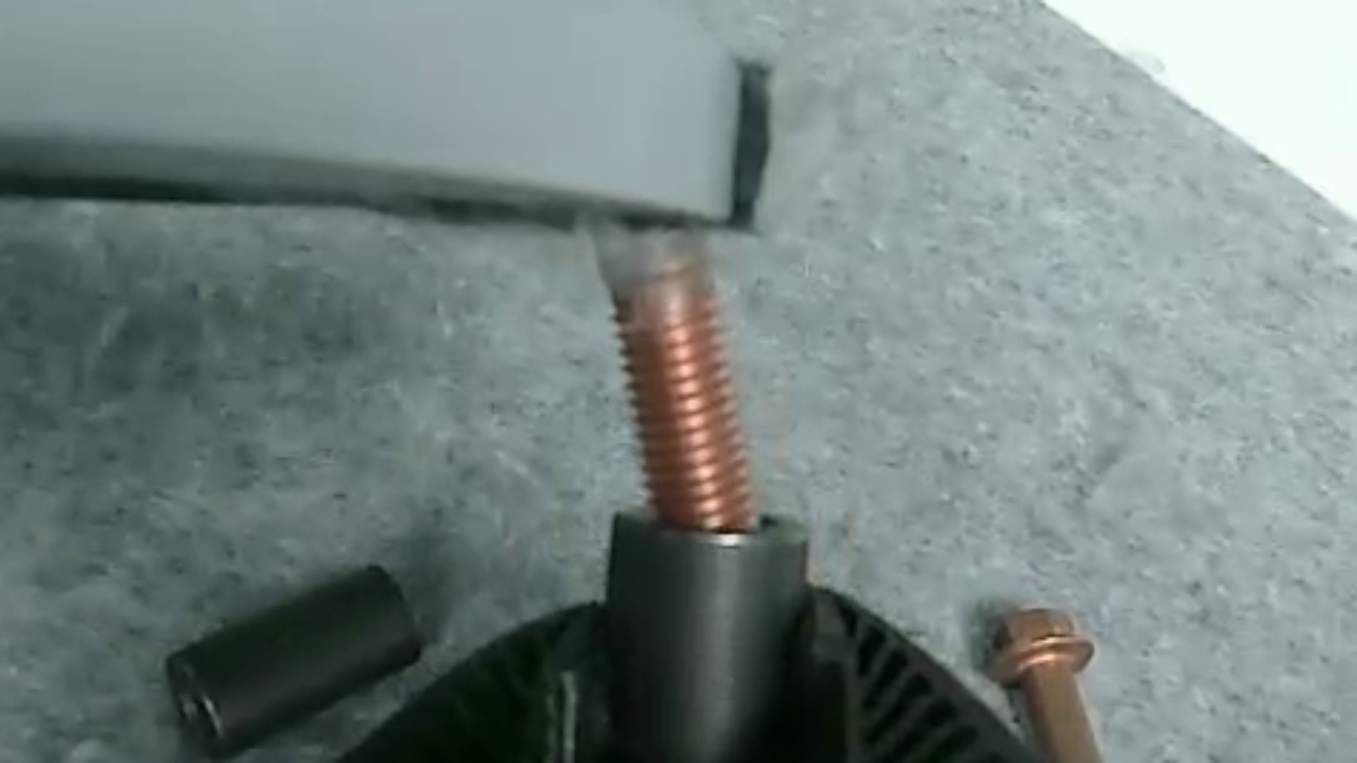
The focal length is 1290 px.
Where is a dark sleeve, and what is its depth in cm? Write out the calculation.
Location: (289, 658)
Endpoints: (267, 609), (320, 710)
Size in the image = √((320 − 267)² + (710 − 609)²) = 114 px
Actual size ≈ 1.7 cm
Depth = focal length × actual size / size in the image = 1290 × 1.7 / 114 = 19.2 cm
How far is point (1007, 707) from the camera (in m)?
0.248
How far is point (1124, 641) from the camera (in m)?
0.267
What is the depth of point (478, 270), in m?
0.281
